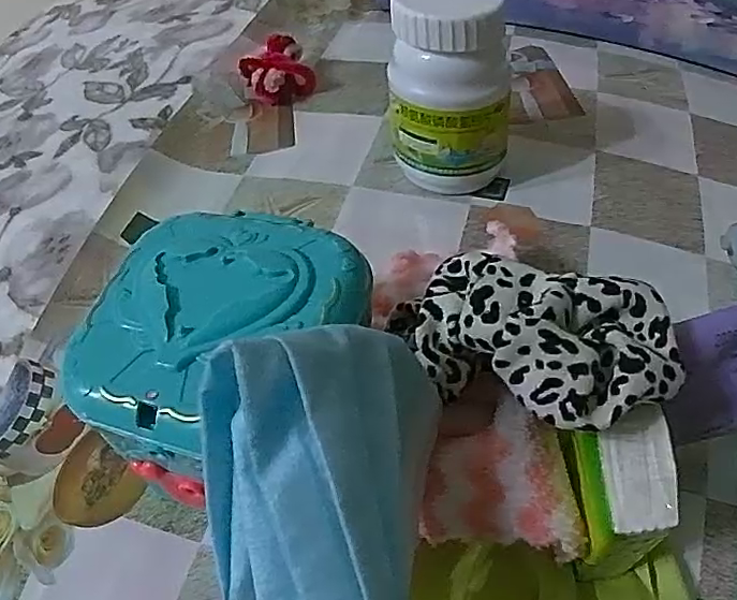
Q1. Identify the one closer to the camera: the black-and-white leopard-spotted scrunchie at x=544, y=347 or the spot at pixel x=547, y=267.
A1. The black-and-white leopard-spotted scrunchie at x=544, y=347

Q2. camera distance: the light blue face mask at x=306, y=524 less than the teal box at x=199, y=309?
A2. Yes

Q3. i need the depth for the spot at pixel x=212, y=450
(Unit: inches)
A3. About 5.7 inches

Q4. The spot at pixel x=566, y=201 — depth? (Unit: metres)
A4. About 0.332 metres

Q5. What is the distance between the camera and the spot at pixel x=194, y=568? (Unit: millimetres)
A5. About 219 millimetres

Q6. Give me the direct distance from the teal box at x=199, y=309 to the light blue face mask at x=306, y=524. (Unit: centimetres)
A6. About 7.4 centimetres

